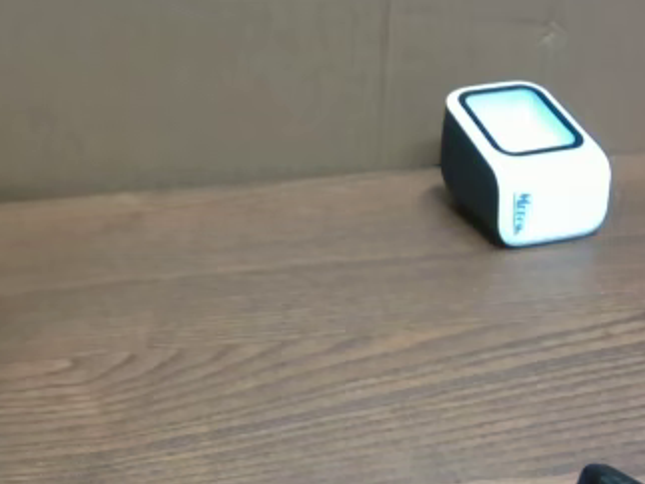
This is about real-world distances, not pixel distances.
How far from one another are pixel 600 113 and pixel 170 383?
1.646 ft

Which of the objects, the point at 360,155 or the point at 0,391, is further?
the point at 360,155

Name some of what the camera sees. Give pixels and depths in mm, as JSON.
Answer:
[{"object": "scanner", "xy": [528, 163], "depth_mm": 498}]

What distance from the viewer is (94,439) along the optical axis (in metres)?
0.33

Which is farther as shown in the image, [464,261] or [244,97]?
[244,97]

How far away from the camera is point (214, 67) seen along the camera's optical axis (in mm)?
591

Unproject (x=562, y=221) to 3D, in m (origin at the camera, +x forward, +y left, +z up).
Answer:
(0.516, -0.175, 0.015)

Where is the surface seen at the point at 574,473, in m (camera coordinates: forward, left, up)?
(0.320, -0.116, -0.109)

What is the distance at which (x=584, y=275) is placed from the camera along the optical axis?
1.583ft

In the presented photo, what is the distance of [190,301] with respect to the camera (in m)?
0.45

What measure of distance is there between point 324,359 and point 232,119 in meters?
0.30

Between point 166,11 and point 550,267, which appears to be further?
point 166,11

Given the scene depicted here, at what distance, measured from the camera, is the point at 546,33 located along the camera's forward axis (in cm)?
62.3

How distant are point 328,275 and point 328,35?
0.24 m

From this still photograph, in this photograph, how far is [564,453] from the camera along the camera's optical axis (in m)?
0.33

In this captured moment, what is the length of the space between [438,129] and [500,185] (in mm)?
172

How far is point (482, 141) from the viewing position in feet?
1.69

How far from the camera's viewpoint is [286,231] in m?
0.54
